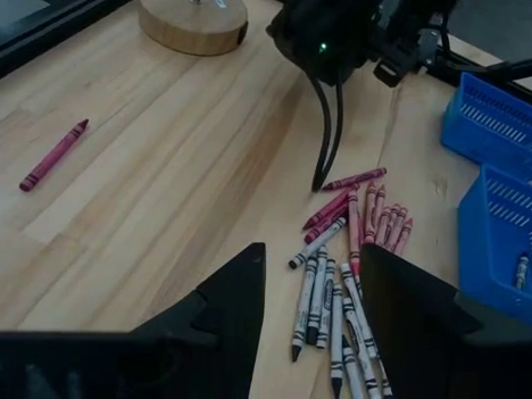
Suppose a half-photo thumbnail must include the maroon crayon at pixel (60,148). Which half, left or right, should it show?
left
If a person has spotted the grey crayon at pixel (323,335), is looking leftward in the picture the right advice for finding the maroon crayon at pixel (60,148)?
yes
